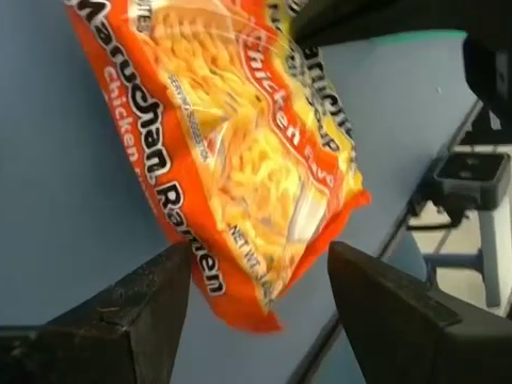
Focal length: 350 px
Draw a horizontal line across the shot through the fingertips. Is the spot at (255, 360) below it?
Yes
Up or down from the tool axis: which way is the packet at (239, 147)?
Up
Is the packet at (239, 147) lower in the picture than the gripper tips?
No
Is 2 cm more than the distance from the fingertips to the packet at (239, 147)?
No
